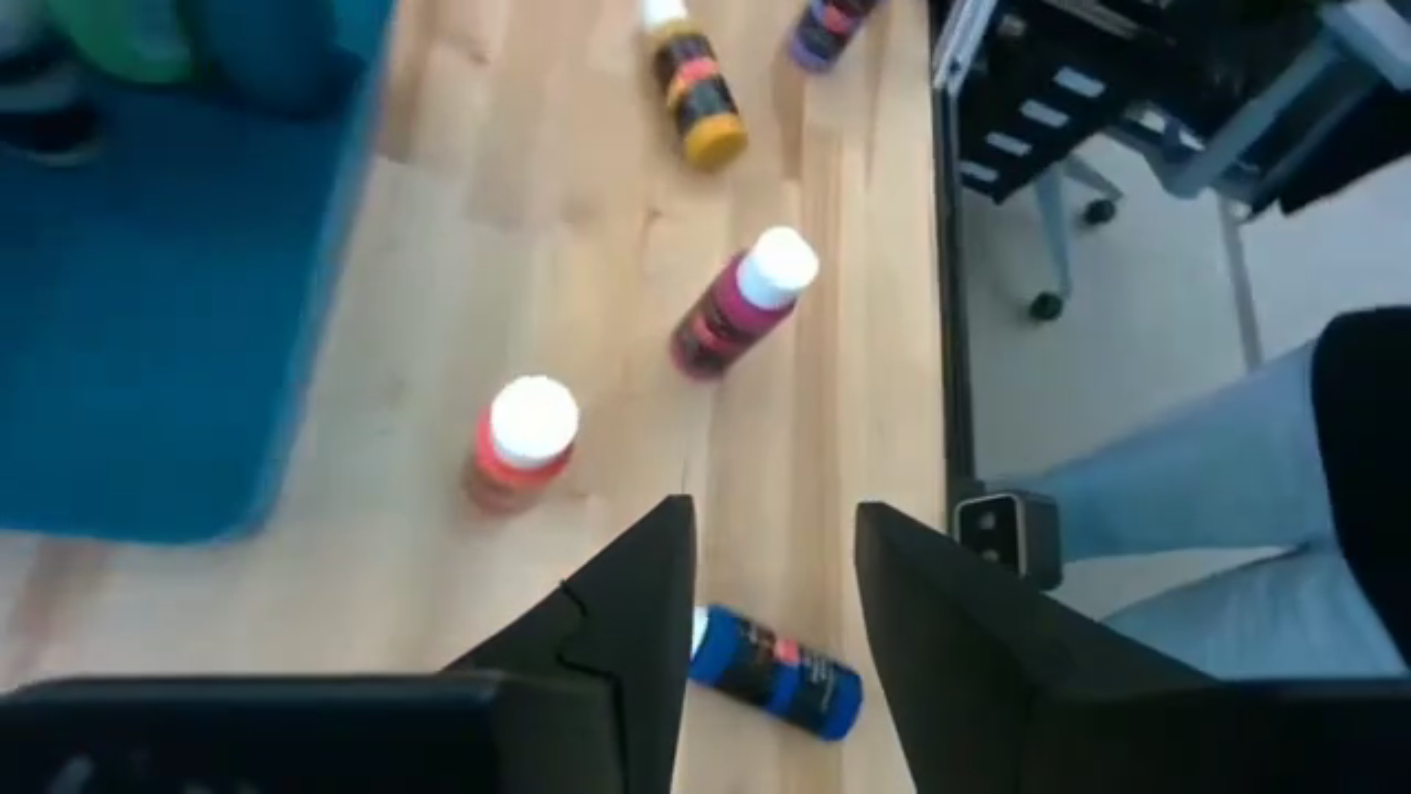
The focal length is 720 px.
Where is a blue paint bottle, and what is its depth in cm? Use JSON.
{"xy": [772, 678], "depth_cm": 26.6}
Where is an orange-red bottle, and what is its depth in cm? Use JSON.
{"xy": [525, 437], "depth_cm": 19.8}
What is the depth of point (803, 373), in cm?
31.6
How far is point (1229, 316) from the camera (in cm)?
142.7
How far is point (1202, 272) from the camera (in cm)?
142.7
